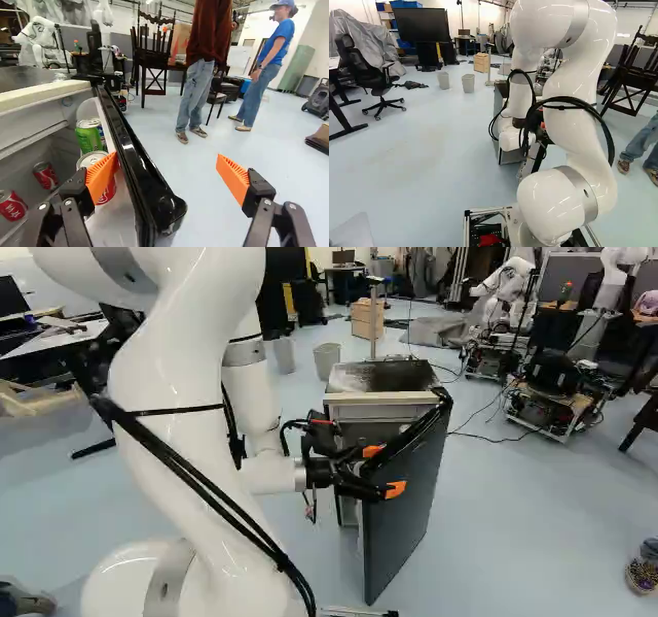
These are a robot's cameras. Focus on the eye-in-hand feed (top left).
Q1. What's the z-distance of the spot at pixel <98, 60> from the camera?
A. 3.32 m
B. 1.41 m
C. 2.16 m
A1. C. 2.16 m

Q2. Checking: how far is the spot at pixel <54, 214> from my camera right now?
A. 0.04 m
B. 0.06 m
C. 0.10 m
A2. C. 0.10 m

Q3. Check which of the spot at pixel <149, 116> and the spot at pixel <219, 219> is farther from the camera.
A. the spot at pixel <149, 116>
B. the spot at pixel <219, 219>
A3. A. the spot at pixel <149, 116>

Q4. closer one? the spot at pixel <227, 32> / the spot at pixel <282, 99>
A. the spot at pixel <282, 99>
B. the spot at pixel <227, 32>
A4. B. the spot at pixel <227, 32>

Q5. How far does the camera sit from the spot at pixel <285, 91>?
A. 1.30 m
B. 5.67 m
C. 3.47 m
D. 2.12 m
A5. B. 5.67 m

Q6. How far apart, point to point, are the spot at pixel <98, 60> and the spot at pixel <219, 219>?
A. 11.12 m
B. 5.59 m
C. 2.81 m
D. 1.41 m
A6. C. 2.81 m

